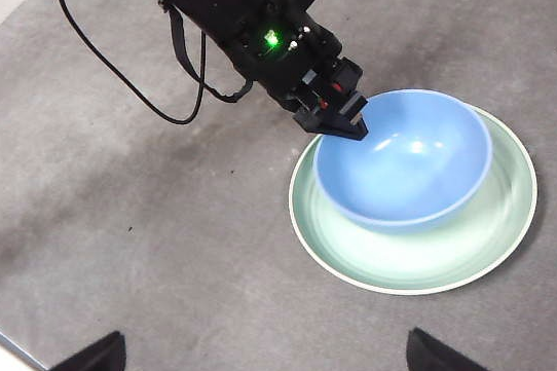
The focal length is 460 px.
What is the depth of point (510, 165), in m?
0.39
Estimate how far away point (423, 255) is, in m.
0.38
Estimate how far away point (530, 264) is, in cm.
36.0
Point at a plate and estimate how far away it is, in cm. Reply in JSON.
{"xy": [422, 260], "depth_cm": 38.0}
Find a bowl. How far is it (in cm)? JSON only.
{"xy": [402, 154], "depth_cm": 43.2}
